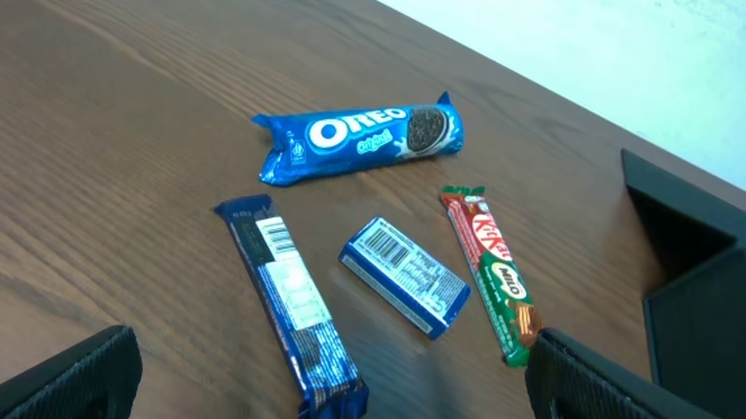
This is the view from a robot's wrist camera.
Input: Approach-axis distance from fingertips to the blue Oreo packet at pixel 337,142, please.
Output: 21.6 centimeters.
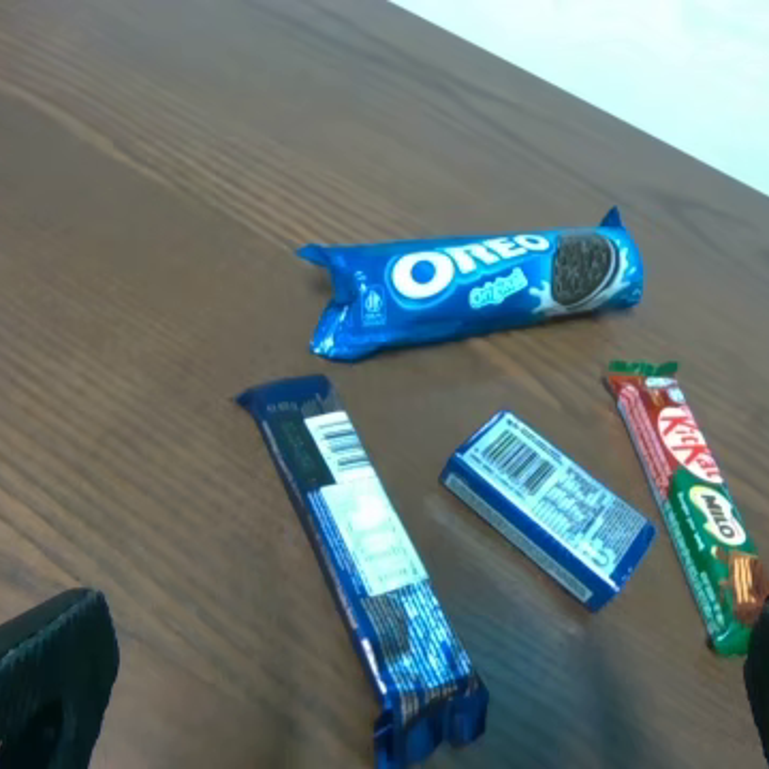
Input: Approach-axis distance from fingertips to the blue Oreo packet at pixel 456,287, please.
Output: 22.0 centimeters.
